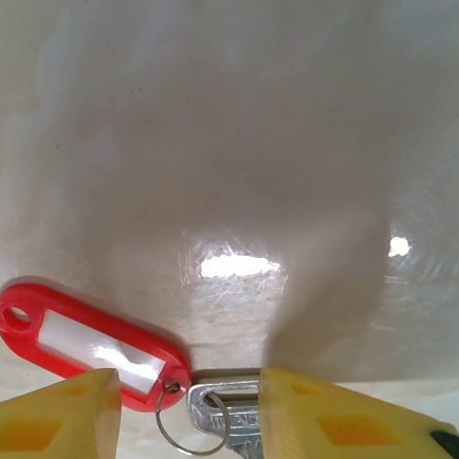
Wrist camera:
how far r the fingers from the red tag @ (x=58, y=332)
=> 1.3 inches
